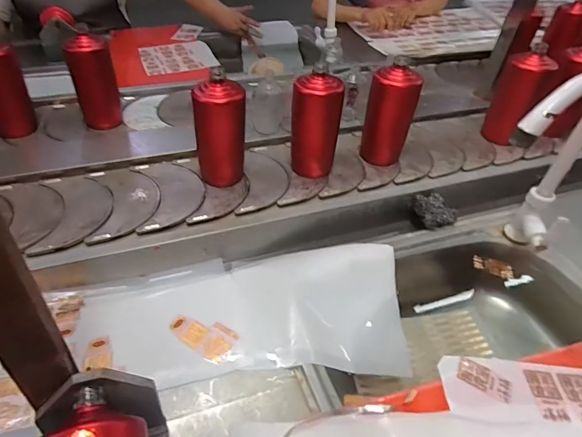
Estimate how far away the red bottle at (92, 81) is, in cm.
79.0
